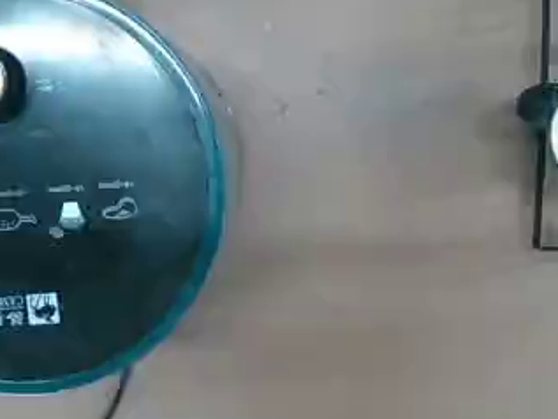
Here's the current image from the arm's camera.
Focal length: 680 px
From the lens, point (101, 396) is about 60.9 centimetres away.
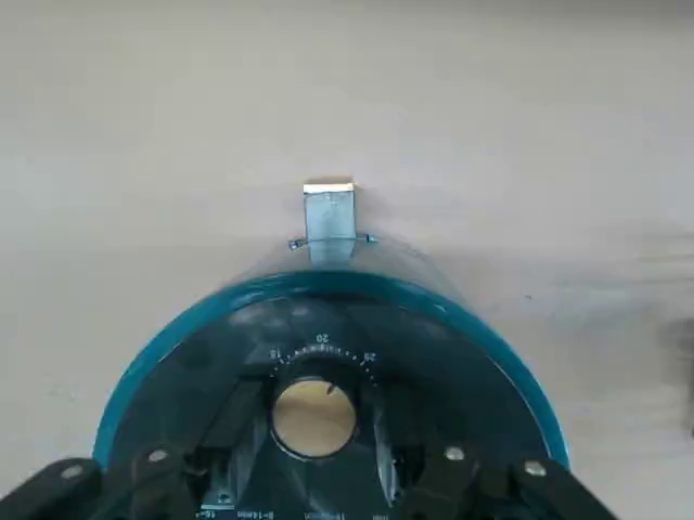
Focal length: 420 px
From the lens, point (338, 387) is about 15.1 centimetres away.
